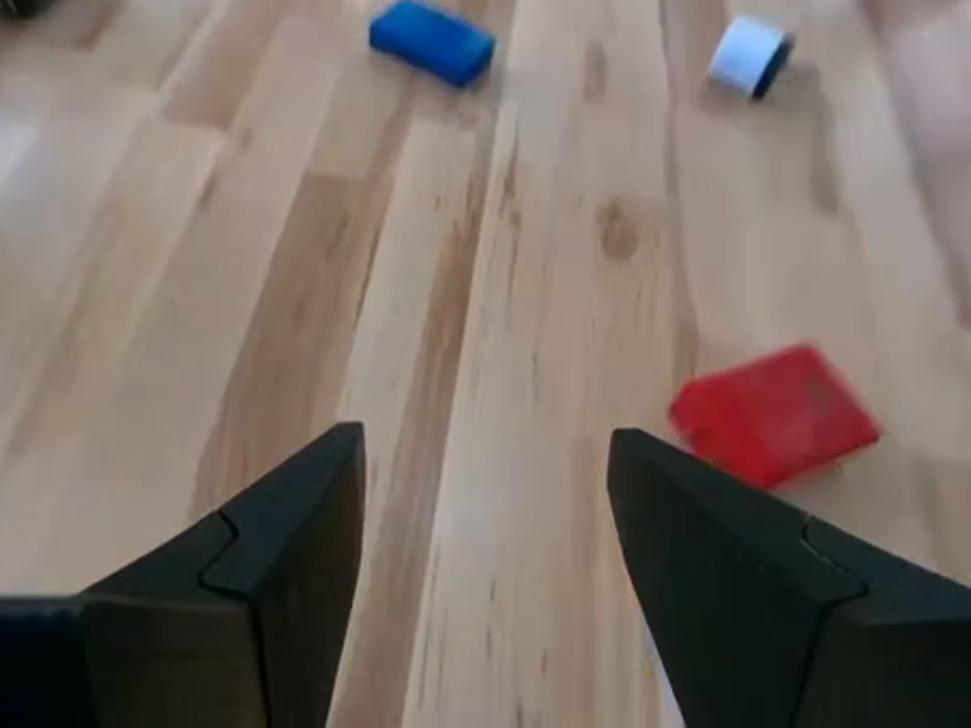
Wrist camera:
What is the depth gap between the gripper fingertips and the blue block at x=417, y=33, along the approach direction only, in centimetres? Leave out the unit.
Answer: 31.0
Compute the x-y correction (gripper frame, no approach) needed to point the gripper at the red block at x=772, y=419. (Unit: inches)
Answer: right by 4.4, down by 2.1
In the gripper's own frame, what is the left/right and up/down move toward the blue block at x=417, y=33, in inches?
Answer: left by 0.6, up by 3.4
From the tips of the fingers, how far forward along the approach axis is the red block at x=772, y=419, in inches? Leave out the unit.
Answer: 5.0
